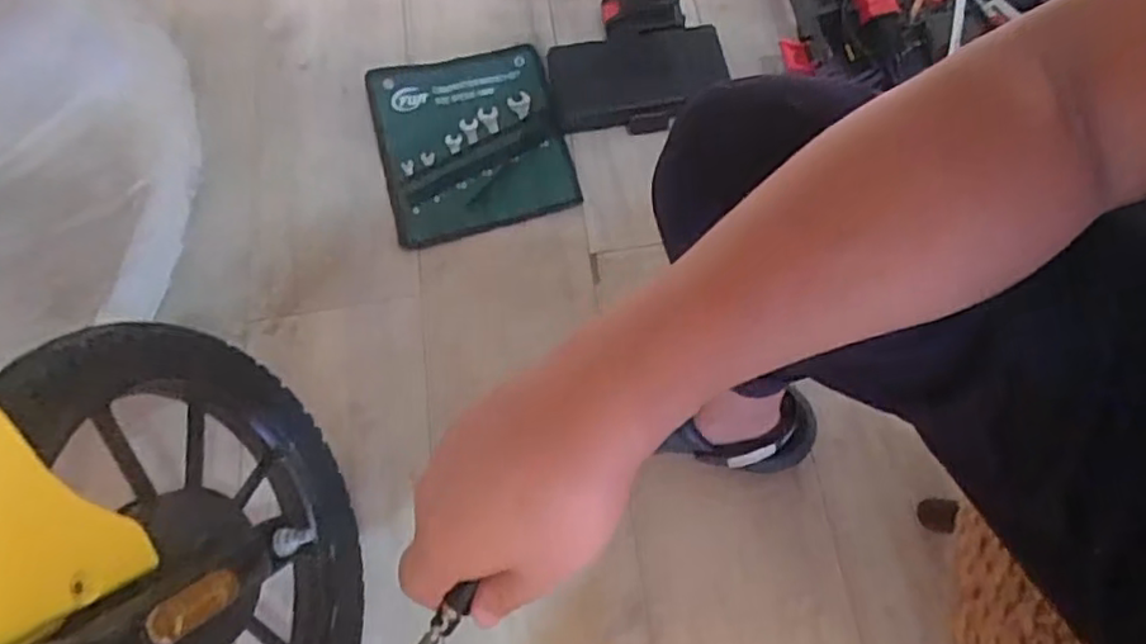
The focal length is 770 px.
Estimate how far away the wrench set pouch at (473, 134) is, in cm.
95.4
